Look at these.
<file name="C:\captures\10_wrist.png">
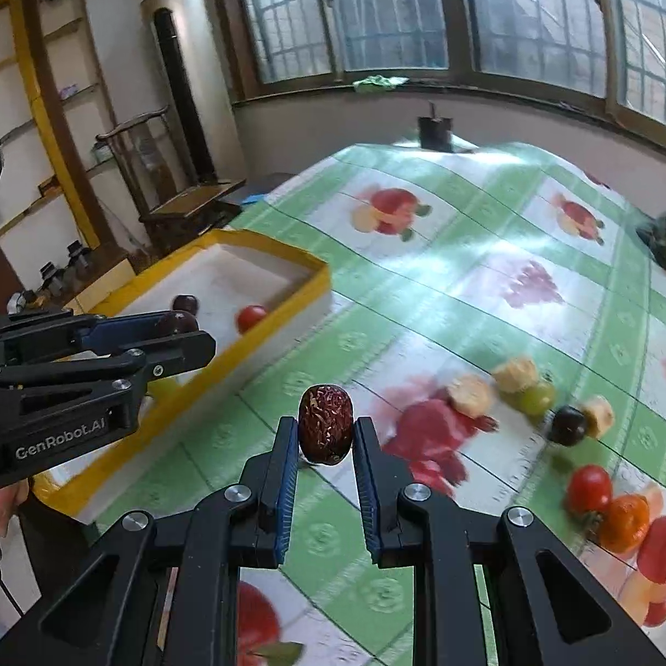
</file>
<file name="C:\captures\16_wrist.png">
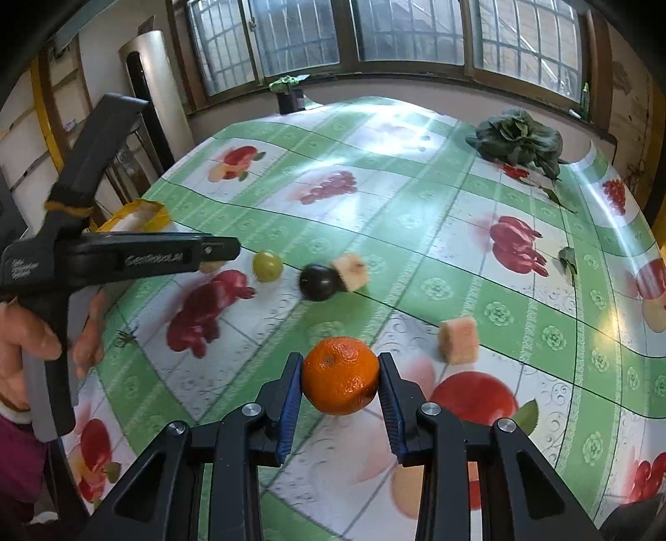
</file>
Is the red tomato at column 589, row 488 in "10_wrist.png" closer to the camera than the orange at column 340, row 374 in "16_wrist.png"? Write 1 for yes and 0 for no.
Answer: 0
